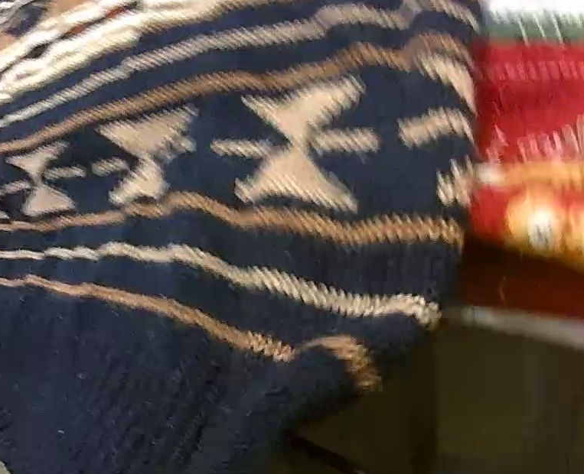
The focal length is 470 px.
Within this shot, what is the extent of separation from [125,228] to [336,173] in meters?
0.08

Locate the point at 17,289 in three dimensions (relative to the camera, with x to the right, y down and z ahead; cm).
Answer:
(-12.2, 1.9, 18.5)

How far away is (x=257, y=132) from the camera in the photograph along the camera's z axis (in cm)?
14.7

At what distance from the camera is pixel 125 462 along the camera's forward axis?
4.48 inches

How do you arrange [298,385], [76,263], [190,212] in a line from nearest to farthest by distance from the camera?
[298,385], [190,212], [76,263]

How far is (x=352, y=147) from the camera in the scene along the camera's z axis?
0.12 meters

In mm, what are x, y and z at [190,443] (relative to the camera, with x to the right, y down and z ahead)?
(-26, 53, 111)

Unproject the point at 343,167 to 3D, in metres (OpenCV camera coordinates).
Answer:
(0.014, -0.019, 0.124)

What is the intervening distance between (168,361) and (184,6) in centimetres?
14.4

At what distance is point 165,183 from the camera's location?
158 mm

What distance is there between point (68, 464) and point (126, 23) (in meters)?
0.19

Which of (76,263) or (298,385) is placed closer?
(298,385)

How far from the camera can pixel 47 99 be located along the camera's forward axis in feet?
0.69

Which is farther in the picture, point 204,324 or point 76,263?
point 76,263

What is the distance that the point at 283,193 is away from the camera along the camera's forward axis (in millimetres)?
132

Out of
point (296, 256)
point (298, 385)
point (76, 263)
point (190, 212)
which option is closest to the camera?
point (298, 385)

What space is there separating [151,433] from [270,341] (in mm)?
42

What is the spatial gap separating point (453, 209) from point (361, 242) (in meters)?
0.02

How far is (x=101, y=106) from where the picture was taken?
0.19 m

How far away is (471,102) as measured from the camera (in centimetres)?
11.3

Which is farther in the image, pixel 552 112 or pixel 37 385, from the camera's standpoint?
pixel 37 385

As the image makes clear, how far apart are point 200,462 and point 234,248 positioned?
60mm

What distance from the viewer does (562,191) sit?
0.09 meters
